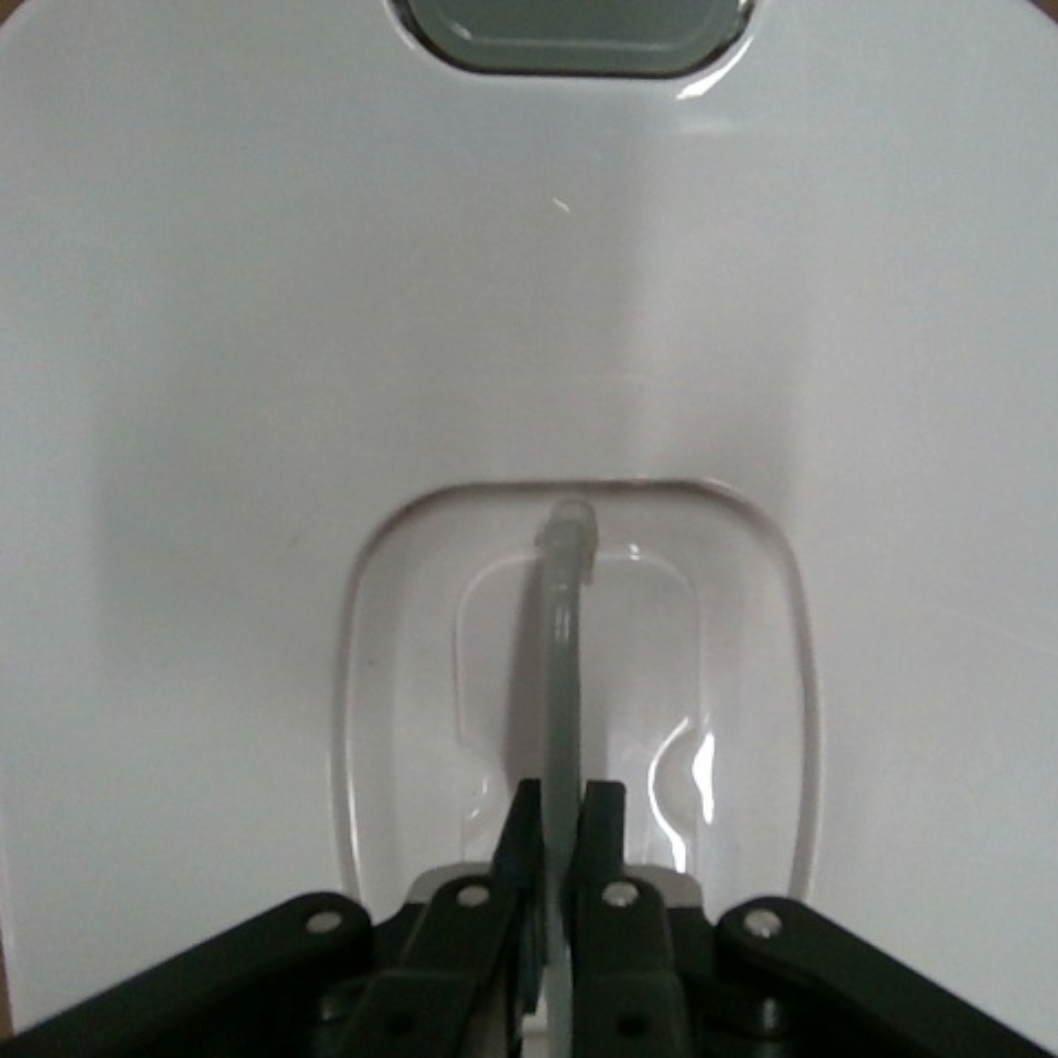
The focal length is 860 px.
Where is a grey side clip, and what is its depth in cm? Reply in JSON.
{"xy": [569, 34], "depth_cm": 14.2}
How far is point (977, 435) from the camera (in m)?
0.158
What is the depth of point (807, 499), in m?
0.157
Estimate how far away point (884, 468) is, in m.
0.157
